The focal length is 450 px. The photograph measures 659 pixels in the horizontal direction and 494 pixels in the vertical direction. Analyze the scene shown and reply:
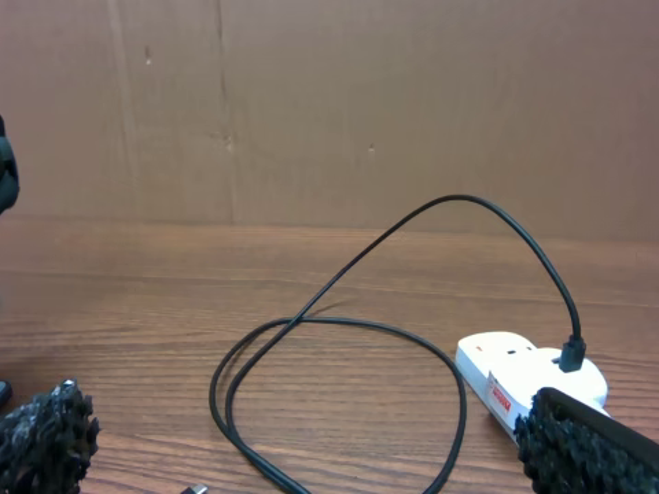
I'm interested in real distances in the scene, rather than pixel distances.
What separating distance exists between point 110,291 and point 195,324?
0.398 ft

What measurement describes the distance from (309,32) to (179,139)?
8.78 inches

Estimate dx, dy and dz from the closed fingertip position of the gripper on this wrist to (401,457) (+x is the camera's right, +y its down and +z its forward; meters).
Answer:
(0.051, 0.106, 0.204)

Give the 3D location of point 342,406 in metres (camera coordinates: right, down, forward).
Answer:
(0.010, 0.121, 0.337)

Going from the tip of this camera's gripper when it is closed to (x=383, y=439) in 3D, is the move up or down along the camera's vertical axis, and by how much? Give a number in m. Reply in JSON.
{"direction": "down", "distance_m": 0.100}

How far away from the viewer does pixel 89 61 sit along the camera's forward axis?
564 mm

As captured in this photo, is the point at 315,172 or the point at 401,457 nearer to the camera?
the point at 401,457

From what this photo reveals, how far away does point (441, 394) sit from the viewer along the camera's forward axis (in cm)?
35.2

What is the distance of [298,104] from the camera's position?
573 millimetres

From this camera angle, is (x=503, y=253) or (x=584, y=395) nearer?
(x=584, y=395)

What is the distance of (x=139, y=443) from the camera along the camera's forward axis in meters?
0.301

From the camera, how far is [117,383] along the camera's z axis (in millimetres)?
351

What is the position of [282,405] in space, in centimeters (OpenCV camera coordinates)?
(-3.6, 12.0, 33.7)

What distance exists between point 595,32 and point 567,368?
0.427m

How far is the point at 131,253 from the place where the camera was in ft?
1.834

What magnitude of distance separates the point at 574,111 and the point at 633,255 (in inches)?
7.82

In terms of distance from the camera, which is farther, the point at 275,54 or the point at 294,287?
the point at 275,54

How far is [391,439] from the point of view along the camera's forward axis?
1.020ft

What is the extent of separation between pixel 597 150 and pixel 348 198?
325 millimetres

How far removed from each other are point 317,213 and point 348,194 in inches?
2.02

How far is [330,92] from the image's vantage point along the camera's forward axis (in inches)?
22.23

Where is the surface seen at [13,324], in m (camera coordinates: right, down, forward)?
(-0.306, 0.075, 0.417)

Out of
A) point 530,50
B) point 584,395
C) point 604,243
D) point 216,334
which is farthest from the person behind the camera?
point 604,243

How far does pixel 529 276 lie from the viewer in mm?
523

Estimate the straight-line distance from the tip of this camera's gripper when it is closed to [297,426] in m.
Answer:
0.245

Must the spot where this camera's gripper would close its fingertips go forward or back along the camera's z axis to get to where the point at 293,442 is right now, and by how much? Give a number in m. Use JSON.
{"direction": "forward", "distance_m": 0.211}

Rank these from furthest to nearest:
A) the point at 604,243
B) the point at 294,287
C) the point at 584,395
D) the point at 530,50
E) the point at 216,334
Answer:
the point at 604,243 > the point at 530,50 > the point at 294,287 > the point at 216,334 > the point at 584,395
